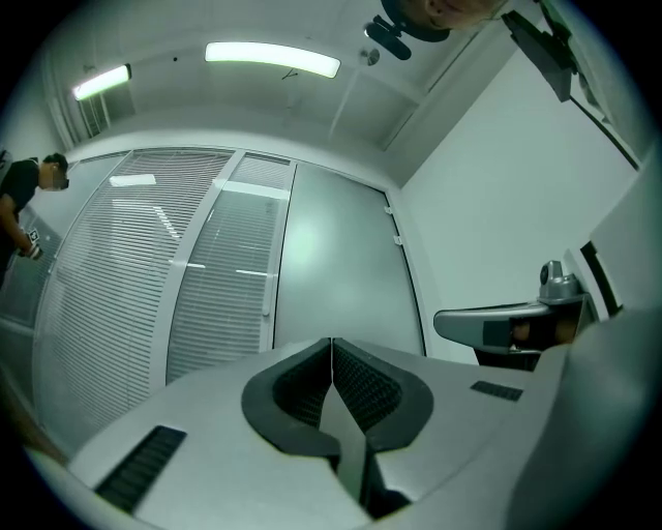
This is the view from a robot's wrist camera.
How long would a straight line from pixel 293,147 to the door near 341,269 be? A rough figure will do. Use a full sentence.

The estimated distance from the door near 341,269 to pixel 293,147 is 127 cm.

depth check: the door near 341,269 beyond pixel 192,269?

yes

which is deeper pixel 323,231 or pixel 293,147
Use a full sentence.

Between pixel 323,231 and pixel 293,147, the one lying at greater depth is pixel 293,147.

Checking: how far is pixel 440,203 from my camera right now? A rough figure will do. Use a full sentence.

The z-distance from the camera to pixel 440,203 is 116 cm.

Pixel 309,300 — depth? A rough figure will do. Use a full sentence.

Along the camera's viewing axis, pixel 309,300 is 72 cm out.

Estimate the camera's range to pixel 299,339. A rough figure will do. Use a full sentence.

The photo places pixel 299,339 at a depth of 62 cm.

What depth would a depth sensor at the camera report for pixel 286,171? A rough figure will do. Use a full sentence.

The estimated depth of pixel 286,171 from the camera is 108 cm.

